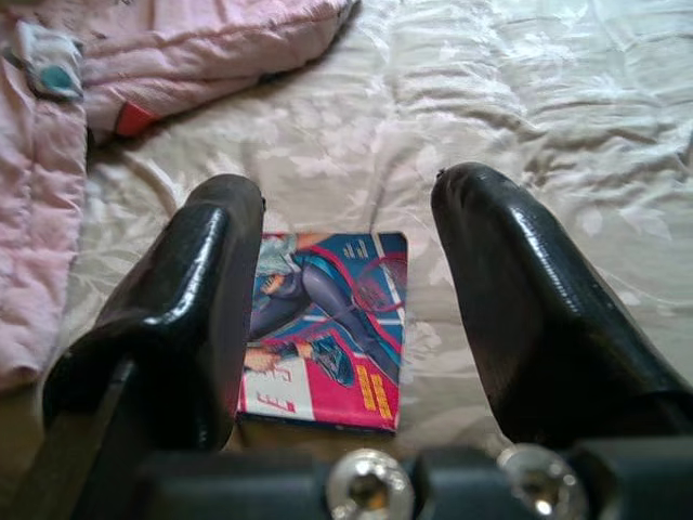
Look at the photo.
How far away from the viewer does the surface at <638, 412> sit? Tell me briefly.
Roughly 6.0 cm from the viewpoint.

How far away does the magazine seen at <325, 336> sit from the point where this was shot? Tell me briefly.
29.5 cm.

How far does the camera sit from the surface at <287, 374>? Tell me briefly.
Approximately 28.1 cm.

